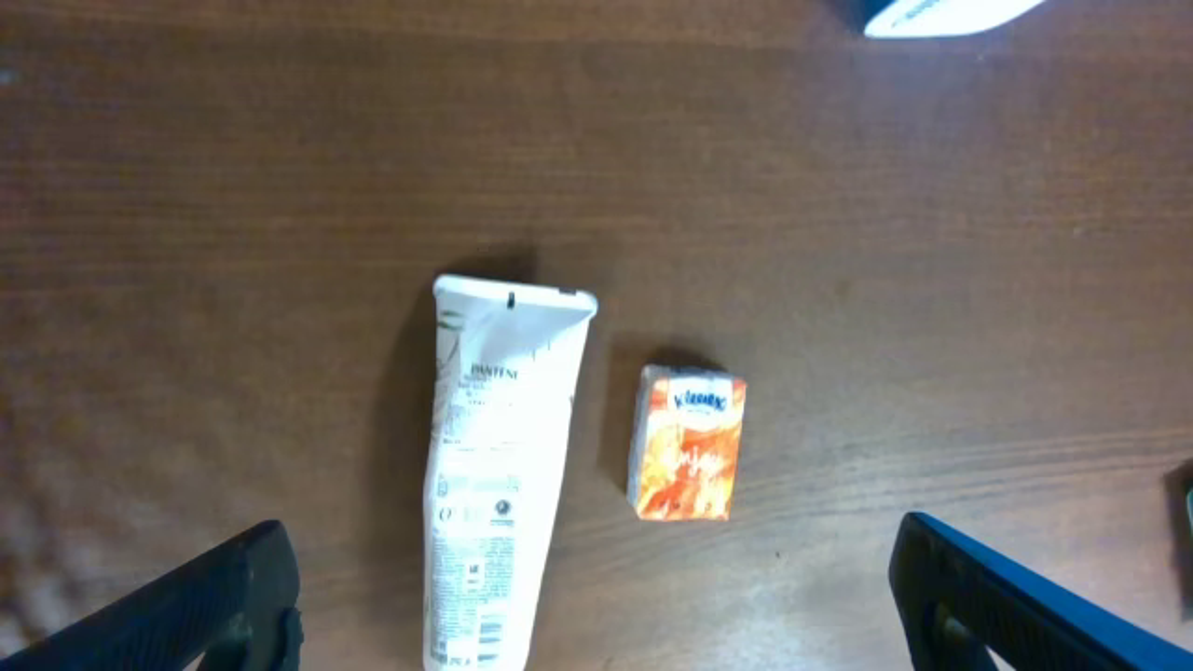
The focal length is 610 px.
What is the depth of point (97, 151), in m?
0.241
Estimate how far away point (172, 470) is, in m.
0.268
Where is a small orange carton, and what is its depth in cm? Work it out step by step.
Position in the image: (690, 397)
Opposite edges: (676, 519), (695, 369)
Size in pixels = sqrt((695 - 676)^2 + (519 - 369)^2) = 151 px
Real size ≈ 7.7 cm
Distance = focal length * real size / size in pixels = 610 * 7.7 / 151 = 31.1 cm
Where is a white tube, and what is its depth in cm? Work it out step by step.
Position in the image: (511, 325)
Opposite edges: (427, 472), (561, 479)
Size in pixels = sqrt((561 - 427)^2 + (479 - 472)^2) = 134 px
Real size ≈ 6.1 cm
Distance = focal length * real size / size in pixels = 610 * 6.1 / 134 = 27.8 cm
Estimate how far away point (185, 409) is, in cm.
26.5
